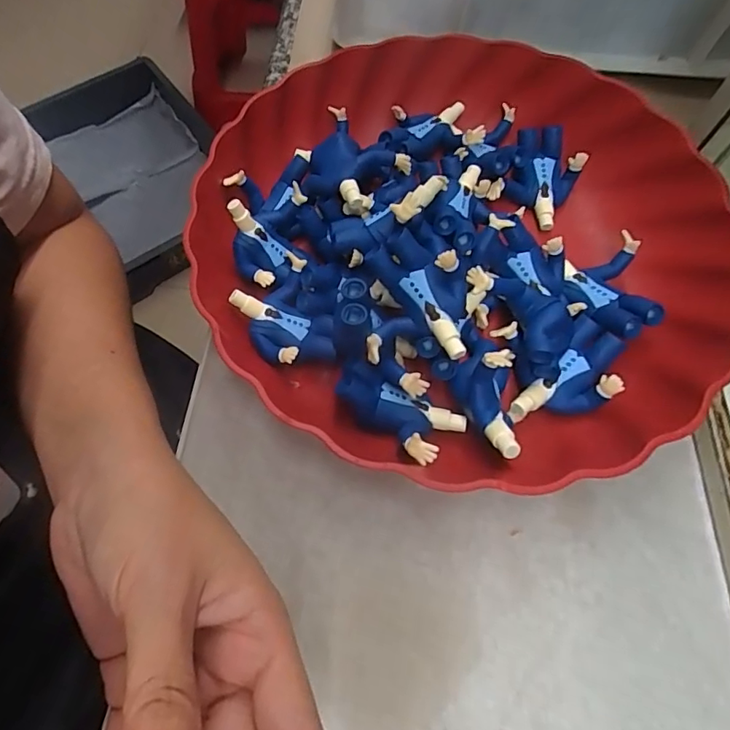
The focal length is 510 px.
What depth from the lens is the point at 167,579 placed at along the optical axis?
0.150m

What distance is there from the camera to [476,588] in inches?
8.81

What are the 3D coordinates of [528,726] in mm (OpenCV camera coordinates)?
(55, 126, 210)

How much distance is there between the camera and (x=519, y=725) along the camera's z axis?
21.0 cm

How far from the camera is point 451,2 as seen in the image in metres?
0.304

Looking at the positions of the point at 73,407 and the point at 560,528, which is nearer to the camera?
the point at 73,407

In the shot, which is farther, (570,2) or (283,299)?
(570,2)

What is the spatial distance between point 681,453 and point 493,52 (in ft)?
0.729

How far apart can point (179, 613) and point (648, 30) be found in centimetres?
39.1

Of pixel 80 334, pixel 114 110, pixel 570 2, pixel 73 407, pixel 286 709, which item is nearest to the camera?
pixel 286 709

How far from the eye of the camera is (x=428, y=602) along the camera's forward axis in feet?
0.723

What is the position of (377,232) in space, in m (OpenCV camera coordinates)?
(0.004, -0.064, 0.234)

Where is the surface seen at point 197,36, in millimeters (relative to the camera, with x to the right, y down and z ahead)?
(-370, -725, 994)

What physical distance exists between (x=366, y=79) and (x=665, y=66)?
19.0 cm

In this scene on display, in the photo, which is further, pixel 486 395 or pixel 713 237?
pixel 713 237

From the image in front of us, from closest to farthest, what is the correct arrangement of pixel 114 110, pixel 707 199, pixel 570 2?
1. pixel 707 199
2. pixel 570 2
3. pixel 114 110

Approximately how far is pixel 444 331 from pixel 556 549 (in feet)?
0.323

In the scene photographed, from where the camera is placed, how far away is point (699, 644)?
224 mm

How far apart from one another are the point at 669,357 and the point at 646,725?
138mm

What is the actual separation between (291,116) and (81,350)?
0.577 feet

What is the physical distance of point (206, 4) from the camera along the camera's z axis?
3.235 feet

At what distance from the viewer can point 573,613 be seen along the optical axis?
223 mm

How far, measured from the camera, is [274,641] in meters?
0.166
